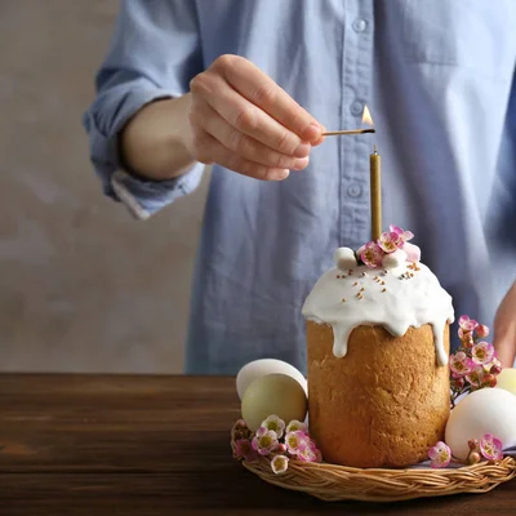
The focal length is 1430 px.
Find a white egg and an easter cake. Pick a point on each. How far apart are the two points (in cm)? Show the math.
White egg: at (484, 419), depth ≈ 107.2 cm
Easter cake: at (377, 355), depth ≈ 107.3 cm
Difference across the image ≈ 9.4 cm
Depth difference = 107.3 − 107.2 = 0.1 cm
Distance = √(difference across the image² + depth difference²) = √(9.4² + 0.1²) = 9.4 cm
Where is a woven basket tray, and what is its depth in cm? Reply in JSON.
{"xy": [388, 479], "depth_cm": 101.9}
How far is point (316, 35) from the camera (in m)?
1.455
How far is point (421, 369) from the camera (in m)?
1.089
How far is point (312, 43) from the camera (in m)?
1.455
